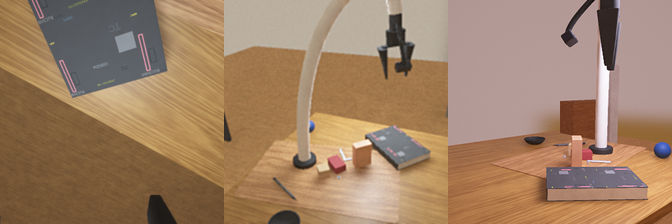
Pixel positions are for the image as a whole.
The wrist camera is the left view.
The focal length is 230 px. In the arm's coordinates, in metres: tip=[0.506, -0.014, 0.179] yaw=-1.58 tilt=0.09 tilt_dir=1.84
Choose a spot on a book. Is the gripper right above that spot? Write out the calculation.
Book: pixel (101, 41)
Going straight down, the gripper lands at: (98, 39)
Offset right in the image ≈ 0.004 m
Offset up in the image ≈ -0.003 m
Image right, in the arm's axes = (cos(yaw), sin(yaw)) = (cos(-1.58), sin(-1.58)) = (-0.009, -1.000)
Image up, in the arm's axes = (-sin(yaw), cos(yaw)) = (1.000, -0.009)
Move = offset right × image right + offset up × image up = 0.004 × (-0.009, -1.000) + (-0.003) × (1.000, -0.009) = (-0.003, -0.004) m
Target = tip + move = (0.506, -0.014) + (-0.003, -0.004) = (0.503, -0.018) m
Length of the move = √((-0.003)² + (-0.004)²) = 0.005 m
Lined up (within 0.02 m)? 0.005 < 0.02, so yes
